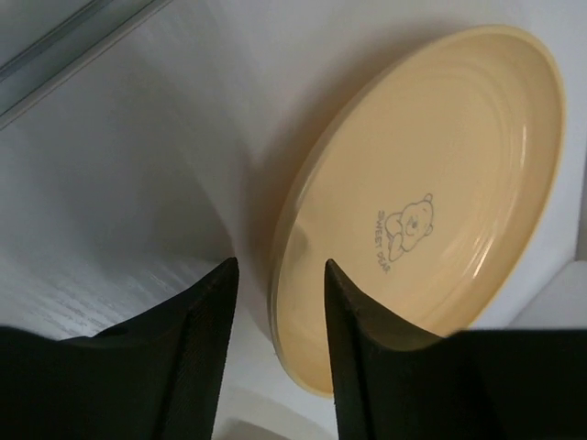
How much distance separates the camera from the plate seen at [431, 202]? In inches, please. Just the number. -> 8.0
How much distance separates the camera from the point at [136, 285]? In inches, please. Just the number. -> 5.3
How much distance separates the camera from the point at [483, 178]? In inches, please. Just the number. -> 8.6
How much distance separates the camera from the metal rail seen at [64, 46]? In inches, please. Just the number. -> 3.8
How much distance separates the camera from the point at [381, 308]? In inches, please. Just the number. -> 3.7
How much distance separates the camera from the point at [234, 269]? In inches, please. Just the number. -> 5.3
